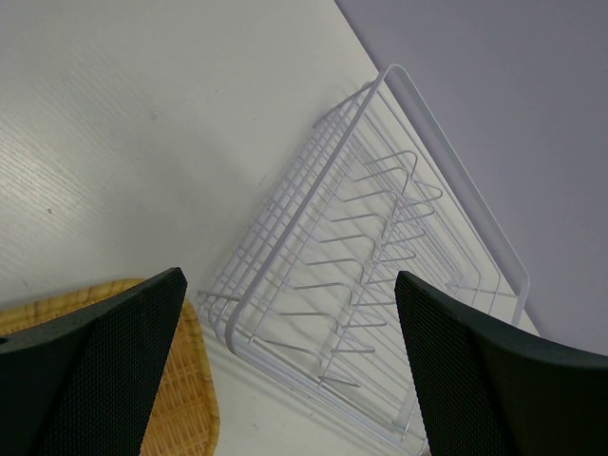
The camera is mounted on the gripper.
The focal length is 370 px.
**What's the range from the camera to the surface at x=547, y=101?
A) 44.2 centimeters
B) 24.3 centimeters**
A)

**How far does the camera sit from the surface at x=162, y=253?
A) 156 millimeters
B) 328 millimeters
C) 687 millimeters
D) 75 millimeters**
B)

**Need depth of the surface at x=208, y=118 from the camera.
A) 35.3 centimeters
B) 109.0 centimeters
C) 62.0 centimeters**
A)

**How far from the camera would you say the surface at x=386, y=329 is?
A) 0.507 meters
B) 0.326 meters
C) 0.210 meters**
A)

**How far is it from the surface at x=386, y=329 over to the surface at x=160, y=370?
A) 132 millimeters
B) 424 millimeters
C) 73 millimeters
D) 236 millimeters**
B)

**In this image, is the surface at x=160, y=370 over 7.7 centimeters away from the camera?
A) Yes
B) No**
A)

